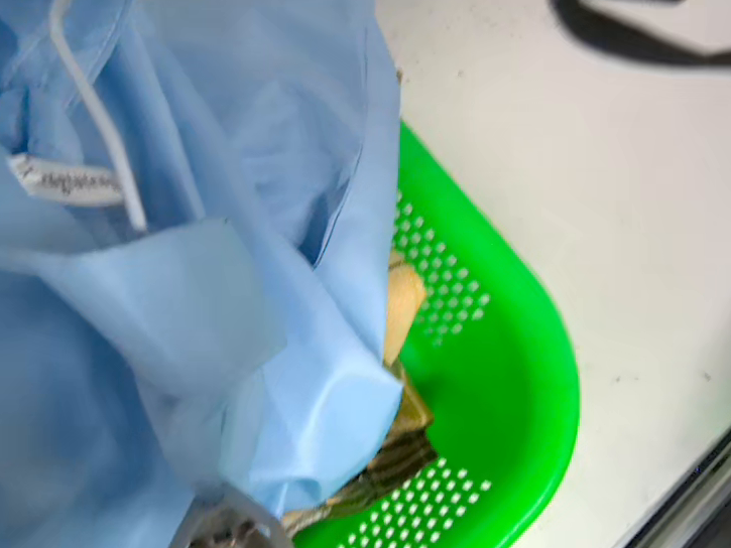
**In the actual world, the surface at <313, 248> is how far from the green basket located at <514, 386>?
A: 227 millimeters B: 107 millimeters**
B: 107 millimeters

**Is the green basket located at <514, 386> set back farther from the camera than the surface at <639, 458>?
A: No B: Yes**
A: No

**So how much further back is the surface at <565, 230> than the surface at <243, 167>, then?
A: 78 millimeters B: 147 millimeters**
B: 147 millimeters

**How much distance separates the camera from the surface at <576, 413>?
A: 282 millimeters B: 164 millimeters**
A: 282 millimeters

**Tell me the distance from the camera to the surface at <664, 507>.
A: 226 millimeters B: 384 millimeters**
B: 384 millimeters

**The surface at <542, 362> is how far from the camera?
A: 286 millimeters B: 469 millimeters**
A: 286 millimeters

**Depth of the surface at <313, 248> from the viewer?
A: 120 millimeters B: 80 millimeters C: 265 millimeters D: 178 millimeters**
C: 265 millimeters

